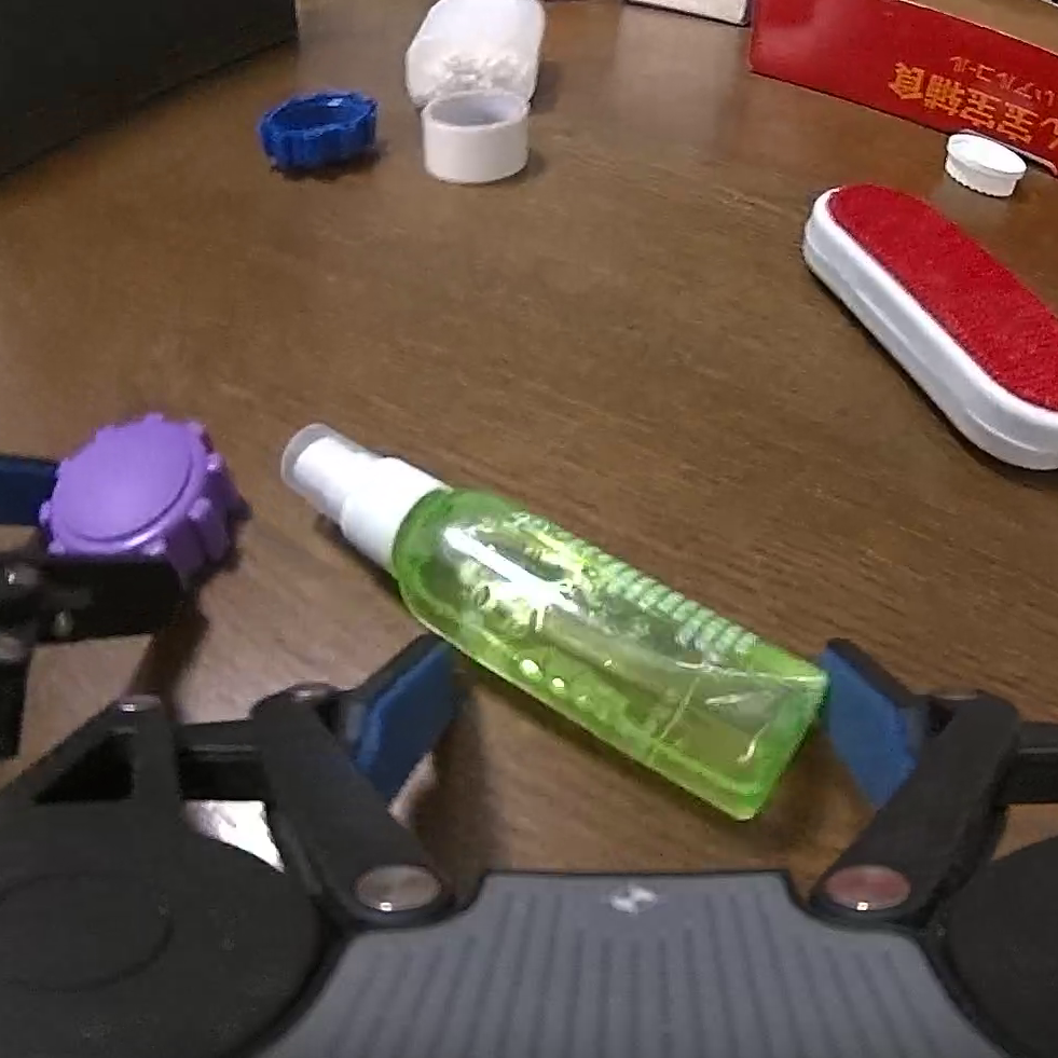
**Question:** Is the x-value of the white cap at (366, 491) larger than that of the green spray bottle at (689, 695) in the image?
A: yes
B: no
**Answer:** B

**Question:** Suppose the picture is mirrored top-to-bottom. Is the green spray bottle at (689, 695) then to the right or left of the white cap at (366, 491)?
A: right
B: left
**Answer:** A

